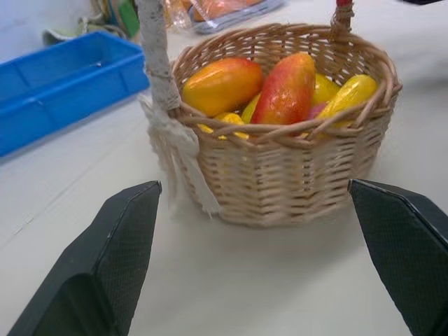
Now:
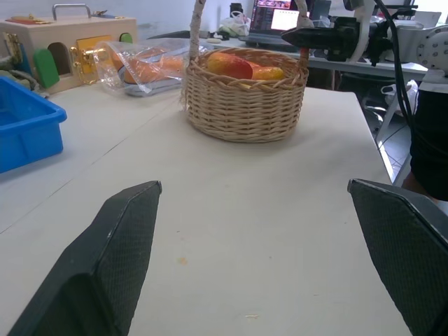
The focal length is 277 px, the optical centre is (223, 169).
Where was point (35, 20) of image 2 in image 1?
out of view
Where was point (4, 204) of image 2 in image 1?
[115, 125]
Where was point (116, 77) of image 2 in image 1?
[187, 18]
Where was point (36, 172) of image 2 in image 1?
[133, 102]
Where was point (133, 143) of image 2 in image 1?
hidden
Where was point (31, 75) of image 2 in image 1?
[119, 27]
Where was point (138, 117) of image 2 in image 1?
hidden
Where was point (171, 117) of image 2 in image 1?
hidden
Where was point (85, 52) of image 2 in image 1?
out of view
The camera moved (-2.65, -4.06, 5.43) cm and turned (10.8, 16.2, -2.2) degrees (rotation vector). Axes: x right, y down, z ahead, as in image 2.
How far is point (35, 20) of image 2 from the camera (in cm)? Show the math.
Match in image 1: out of view, so can't triangulate
Estimated depth ~ 59.3 cm
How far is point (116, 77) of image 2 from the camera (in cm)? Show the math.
Match in image 1: (187, 18)
Lens distortion: small
Corrected for the turn = (187, 18) rotated by (-10.8, -16.2, 2.2) degrees = (114, 69)
Shift in y = 69 - 77 = -8 px, too small to triangulate
Estimated depth ~ 63.7 cm
